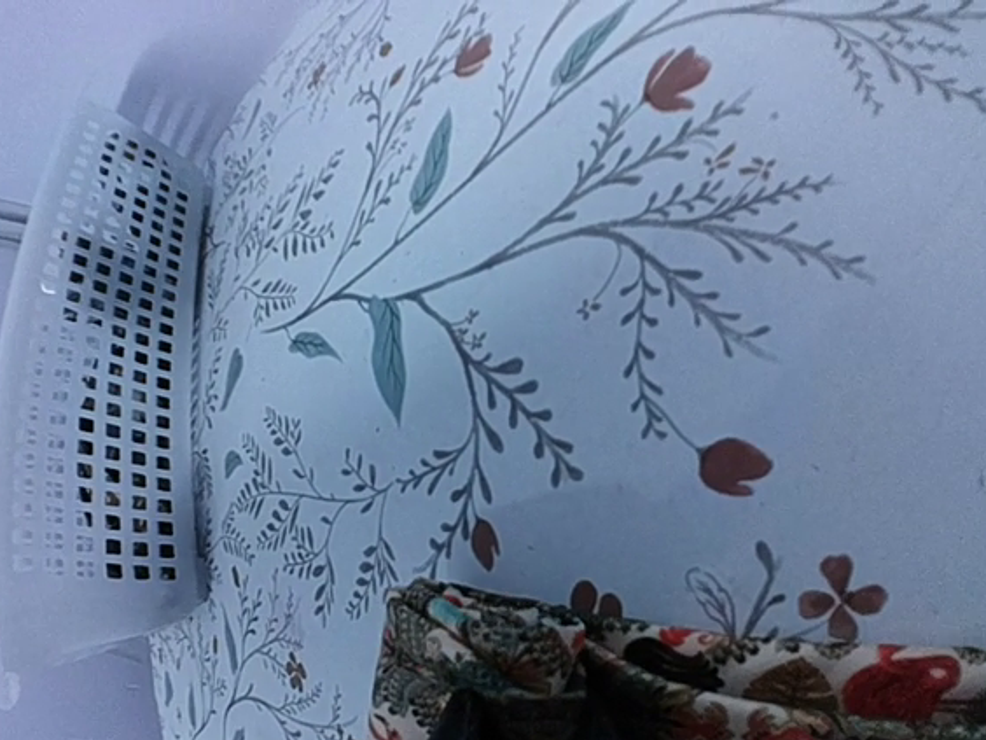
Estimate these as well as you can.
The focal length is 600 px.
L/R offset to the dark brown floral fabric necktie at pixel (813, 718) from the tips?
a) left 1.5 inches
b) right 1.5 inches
b

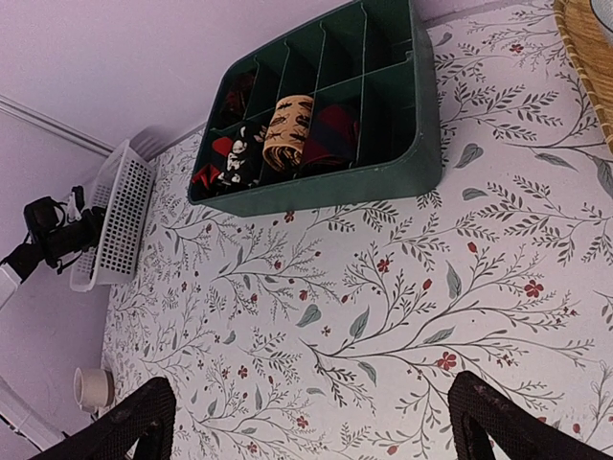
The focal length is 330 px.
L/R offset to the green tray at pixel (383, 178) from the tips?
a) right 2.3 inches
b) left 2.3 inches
a

